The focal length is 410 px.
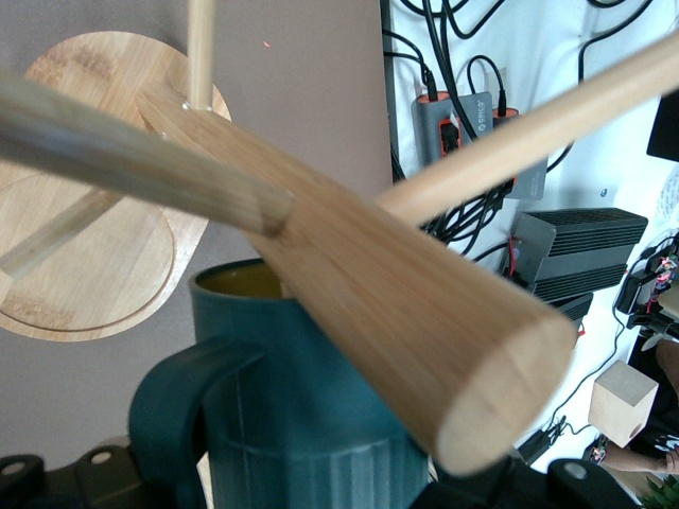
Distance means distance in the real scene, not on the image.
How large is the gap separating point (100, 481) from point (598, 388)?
116.6cm

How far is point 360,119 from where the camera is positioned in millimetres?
354

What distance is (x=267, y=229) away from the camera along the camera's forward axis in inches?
3.16

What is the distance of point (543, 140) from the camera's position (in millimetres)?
76

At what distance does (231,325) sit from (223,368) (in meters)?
0.011

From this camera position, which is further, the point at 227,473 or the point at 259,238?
the point at 227,473

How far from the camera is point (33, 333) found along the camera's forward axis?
283 mm

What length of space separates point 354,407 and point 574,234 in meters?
0.521

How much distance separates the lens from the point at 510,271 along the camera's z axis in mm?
551

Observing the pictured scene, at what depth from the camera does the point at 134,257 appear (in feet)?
0.975

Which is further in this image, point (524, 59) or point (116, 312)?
point (524, 59)

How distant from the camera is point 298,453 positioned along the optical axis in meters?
0.099

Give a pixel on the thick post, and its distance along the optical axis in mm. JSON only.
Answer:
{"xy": [403, 309], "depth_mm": 57}

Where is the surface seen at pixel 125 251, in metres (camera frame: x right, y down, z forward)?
(-0.155, -0.005, 0.293)

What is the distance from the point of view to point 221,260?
1.129 ft

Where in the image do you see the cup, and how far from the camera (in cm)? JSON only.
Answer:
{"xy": [308, 425], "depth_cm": 9.8}

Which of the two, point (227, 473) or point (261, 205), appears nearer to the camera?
point (261, 205)

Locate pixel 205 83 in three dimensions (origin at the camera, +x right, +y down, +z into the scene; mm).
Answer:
(-53, -68, 158)

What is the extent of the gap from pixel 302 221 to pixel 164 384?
0.156 ft
